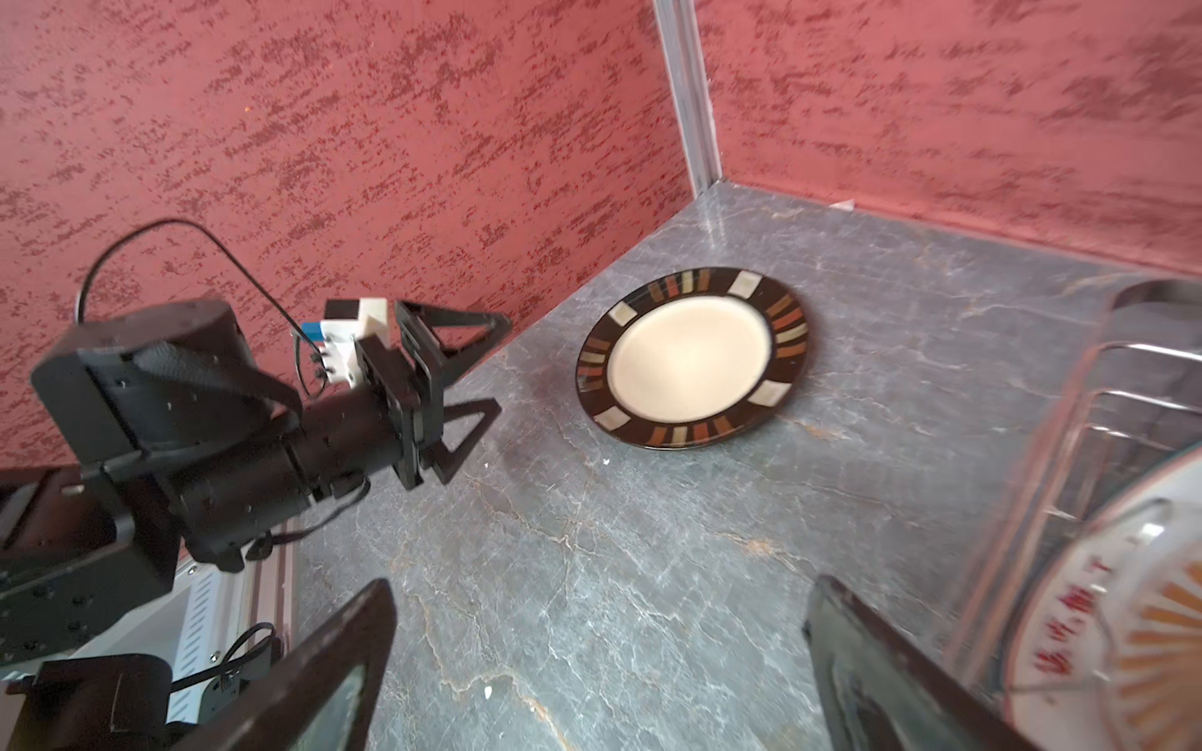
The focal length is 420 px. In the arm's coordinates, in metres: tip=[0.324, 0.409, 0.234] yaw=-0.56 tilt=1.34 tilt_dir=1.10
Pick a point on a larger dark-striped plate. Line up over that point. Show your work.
Larger dark-striped plate: at (640, 415)
Where the gripper would land: below the picture
Offset right in the picture ≈ -0.023 m
Offset up in the picture ≈ 0.225 m
Picture right, in the arm's axes = (cos(yaw), sin(yaw)) = (cos(-0.56), sin(-0.56)) = (0.847, -0.531)
Picture up, in the arm's axes = (-sin(yaw), cos(yaw)) = (0.531, 0.847)
Move = offset right × picture right + offset up × picture up = -0.023 × (0.847, -0.531) + 0.225 × (0.531, 0.847) = (0.100, 0.203) m
Goal = tip + move = (0.324, 0.409) + (0.100, 0.203) = (0.424, 0.612) m
Distance to move = √(0.100² + 0.203²) = 0.226 m
Lined up already (within 0.02 m)? 0.226 ≥ 0.02, so no
